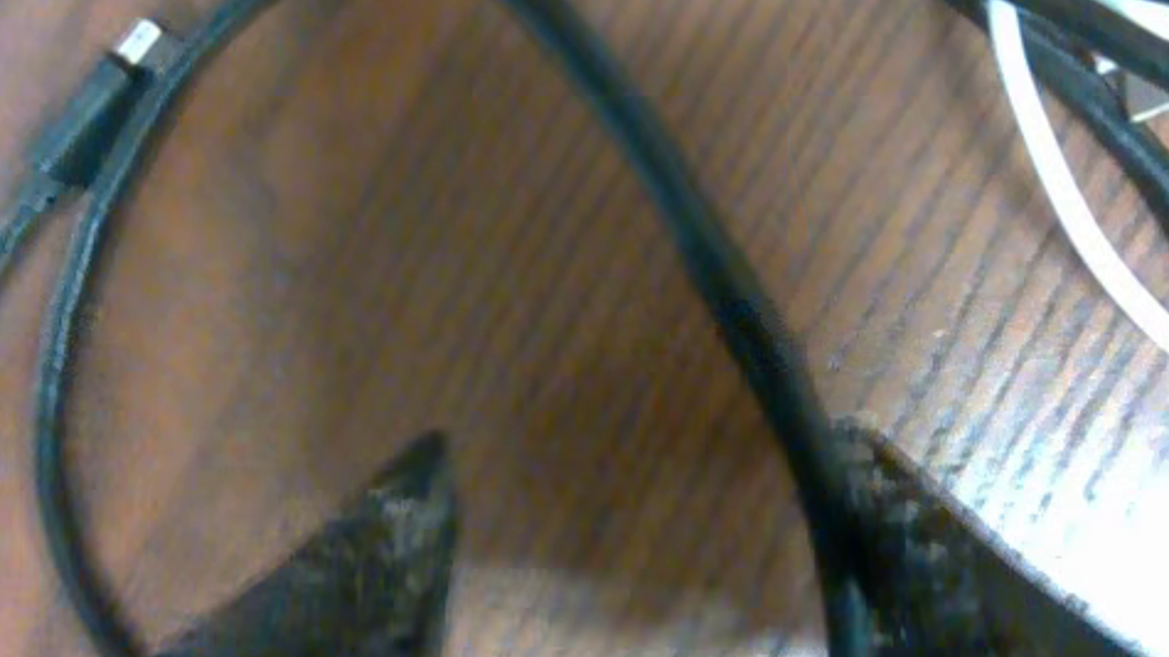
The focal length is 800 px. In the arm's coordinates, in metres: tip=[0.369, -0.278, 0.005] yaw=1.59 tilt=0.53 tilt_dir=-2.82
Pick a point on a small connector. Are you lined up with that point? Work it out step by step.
Small connector: pixel (70, 151)
Where the gripper would land: (638, 485)
Error right in the picture ≈ -0.086 m
Error up in the picture ≈ 0.046 m
Picture right, in the arm's axes = (cos(yaw), sin(yaw)) = (cos(1.59), sin(1.59)) = (-0.019, 1.000)
Picture up, in the arm's axes = (-sin(yaw), cos(yaw)) = (-1.000, -0.019)
Move = error right × picture right + error up × picture up = -0.086 × (-0.019, 1.000) + 0.046 × (-1.000, -0.019) = (-0.044, -0.087) m
Goal = tip + move = (0.369, -0.278) + (-0.044, -0.087) = (0.325, -0.365) m
Length of the move = √((-0.044)² + (-0.087)²) = 0.097 m
Lined up (within 0.02 m)? 0.097 ≥ 0.02, so no
